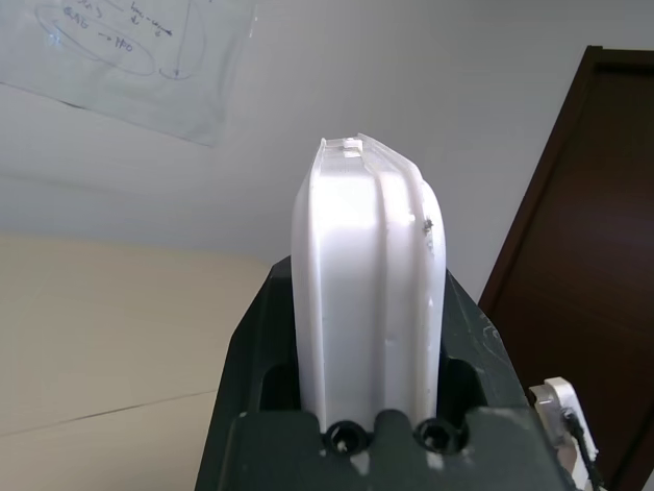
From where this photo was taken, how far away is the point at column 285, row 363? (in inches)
3.1 inches
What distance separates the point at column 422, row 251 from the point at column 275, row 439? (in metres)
0.040 metres
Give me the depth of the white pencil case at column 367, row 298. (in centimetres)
7.6 centimetres
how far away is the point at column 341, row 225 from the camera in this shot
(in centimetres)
7.5 centimetres
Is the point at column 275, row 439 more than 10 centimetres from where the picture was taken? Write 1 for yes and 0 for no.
0
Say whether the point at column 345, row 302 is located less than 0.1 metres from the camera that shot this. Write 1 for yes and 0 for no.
1
